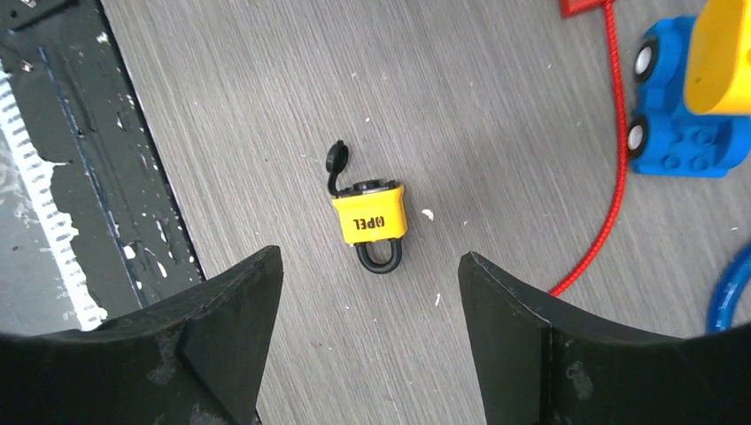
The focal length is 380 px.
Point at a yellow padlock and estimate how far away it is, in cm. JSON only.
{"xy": [368, 204], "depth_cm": 26.1}
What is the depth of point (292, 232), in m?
0.302
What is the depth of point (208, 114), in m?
0.304
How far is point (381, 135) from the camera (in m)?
0.284
